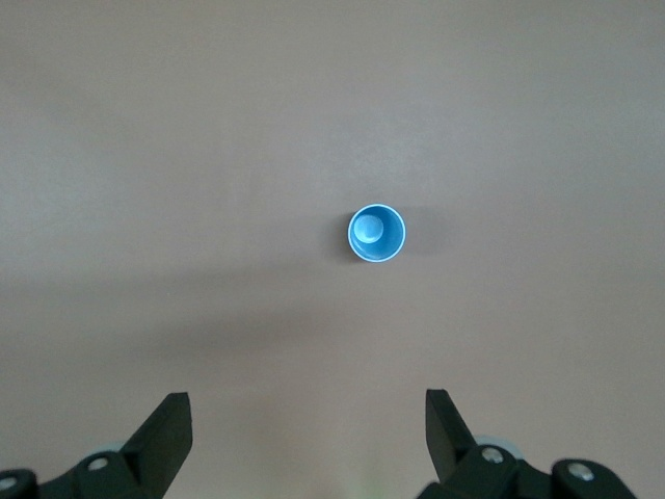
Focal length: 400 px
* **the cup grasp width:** 3.6 in
